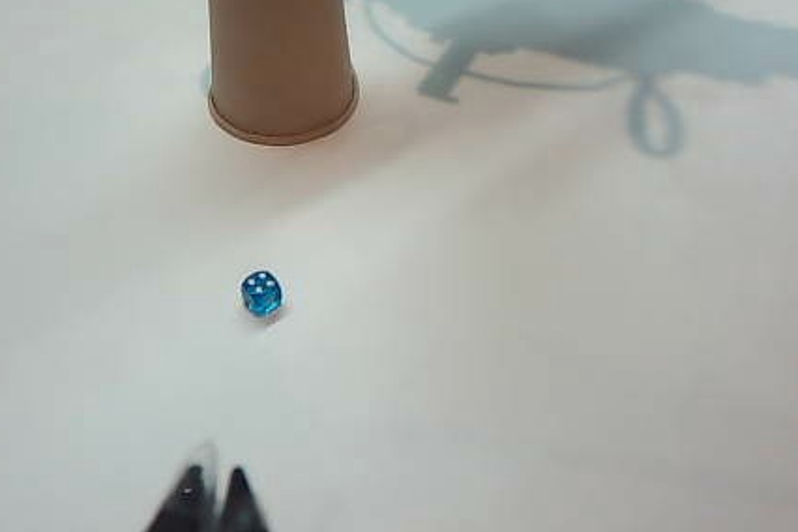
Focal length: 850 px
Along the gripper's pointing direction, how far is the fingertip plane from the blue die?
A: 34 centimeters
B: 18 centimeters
B: 18 centimeters

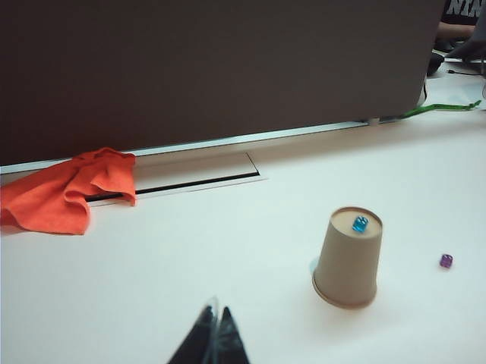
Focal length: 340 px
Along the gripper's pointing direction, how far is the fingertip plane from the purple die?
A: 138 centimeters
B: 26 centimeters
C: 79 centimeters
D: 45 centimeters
B: 26 centimeters

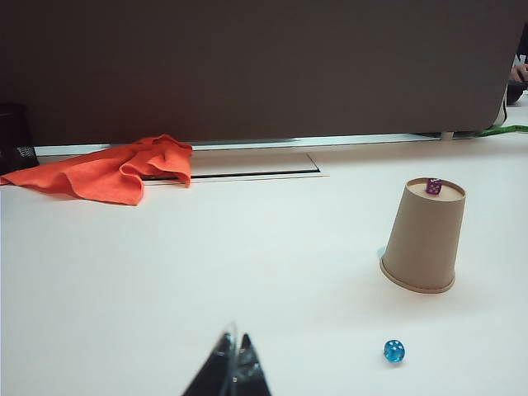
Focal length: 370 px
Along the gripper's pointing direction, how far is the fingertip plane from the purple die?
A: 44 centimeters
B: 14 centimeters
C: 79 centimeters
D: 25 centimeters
D: 25 centimeters

